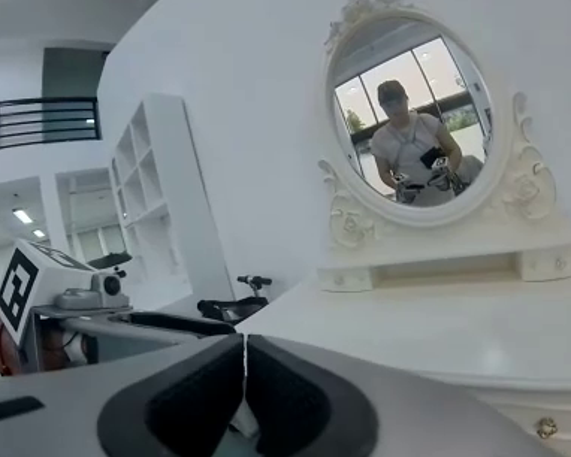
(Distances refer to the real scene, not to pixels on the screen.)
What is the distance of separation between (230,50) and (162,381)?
124.6 cm

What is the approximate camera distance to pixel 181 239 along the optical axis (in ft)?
3.48

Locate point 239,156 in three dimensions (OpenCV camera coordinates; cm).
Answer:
(-20.5, -33.6, 100.0)

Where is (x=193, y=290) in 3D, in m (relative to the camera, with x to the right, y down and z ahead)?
(-0.463, 0.320, 1.067)

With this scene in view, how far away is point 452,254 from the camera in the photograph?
0.48 m

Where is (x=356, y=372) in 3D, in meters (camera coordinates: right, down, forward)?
(0.028, 0.053, 0.076)

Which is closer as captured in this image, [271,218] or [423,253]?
[423,253]

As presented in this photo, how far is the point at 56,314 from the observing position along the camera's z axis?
0.10 meters

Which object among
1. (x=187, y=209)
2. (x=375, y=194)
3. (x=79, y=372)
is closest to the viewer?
(x=79, y=372)

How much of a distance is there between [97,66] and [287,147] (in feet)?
14.88

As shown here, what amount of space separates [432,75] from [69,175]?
3782 mm

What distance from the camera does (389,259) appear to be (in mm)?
578

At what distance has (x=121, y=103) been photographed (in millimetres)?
1855

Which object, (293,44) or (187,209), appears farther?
(187,209)

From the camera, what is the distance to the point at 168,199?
1042mm

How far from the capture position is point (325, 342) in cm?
44.9

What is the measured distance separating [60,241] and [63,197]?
0.89 meters

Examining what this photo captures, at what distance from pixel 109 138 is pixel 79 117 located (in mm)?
1042

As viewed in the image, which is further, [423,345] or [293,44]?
[293,44]

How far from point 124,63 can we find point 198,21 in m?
1.49

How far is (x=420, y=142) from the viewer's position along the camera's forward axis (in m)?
0.60

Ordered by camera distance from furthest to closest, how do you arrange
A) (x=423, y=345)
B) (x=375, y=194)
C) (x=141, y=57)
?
(x=141, y=57) > (x=375, y=194) > (x=423, y=345)

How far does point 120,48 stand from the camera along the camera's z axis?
5.768 ft
